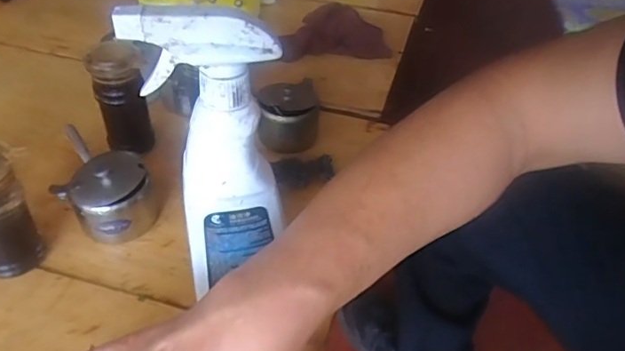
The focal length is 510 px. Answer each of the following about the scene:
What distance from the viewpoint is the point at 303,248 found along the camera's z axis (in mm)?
281

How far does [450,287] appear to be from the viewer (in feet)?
2.019

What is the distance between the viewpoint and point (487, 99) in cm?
31.9

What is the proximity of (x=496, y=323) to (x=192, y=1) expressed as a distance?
0.771 meters

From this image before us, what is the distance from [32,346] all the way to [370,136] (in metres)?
0.424

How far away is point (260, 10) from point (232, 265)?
2.085 feet

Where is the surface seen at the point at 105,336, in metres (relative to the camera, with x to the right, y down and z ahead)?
(-0.173, 0.134, 0.432)

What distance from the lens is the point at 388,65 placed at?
30.65 inches

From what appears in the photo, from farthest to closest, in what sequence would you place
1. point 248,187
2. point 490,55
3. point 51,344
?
1. point 490,55
2. point 51,344
3. point 248,187

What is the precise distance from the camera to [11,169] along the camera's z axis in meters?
0.416

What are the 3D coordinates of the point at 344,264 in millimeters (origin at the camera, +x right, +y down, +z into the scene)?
(18, 49, 279)

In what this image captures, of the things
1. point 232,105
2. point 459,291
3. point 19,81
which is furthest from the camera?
point 19,81

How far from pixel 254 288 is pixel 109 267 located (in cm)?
26.6

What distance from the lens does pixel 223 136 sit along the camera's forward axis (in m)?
0.318

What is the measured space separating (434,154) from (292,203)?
27.3cm

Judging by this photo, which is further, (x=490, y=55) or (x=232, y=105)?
(x=490, y=55)

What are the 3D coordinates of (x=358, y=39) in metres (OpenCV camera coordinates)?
(0.071, -0.209, 0.779)

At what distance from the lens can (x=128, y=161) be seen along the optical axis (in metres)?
0.502

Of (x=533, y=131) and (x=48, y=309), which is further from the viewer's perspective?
(x=48, y=309)

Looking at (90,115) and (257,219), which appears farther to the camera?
(90,115)

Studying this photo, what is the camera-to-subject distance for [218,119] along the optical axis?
0.311 metres

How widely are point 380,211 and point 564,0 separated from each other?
4.220 ft

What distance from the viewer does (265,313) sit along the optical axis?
261 mm
